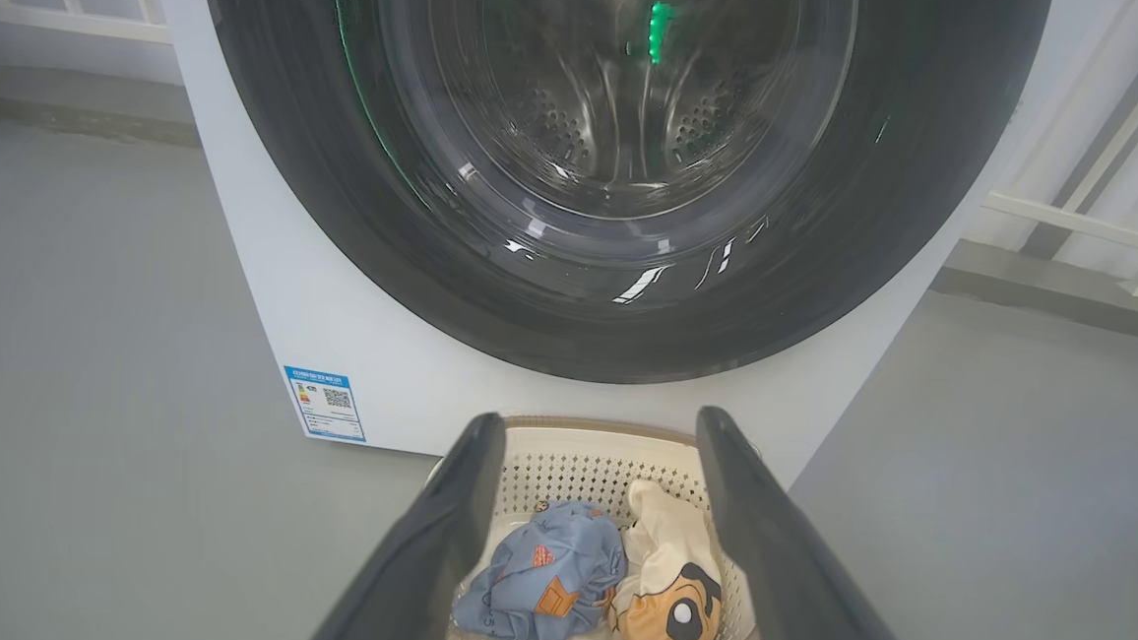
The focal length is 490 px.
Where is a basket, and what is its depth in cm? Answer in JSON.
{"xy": [578, 459], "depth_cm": 52.9}
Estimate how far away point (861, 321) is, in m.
0.432
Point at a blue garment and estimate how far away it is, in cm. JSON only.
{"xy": [534, 602], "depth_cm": 41.1}
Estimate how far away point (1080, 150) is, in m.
1.083
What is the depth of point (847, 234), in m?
0.340
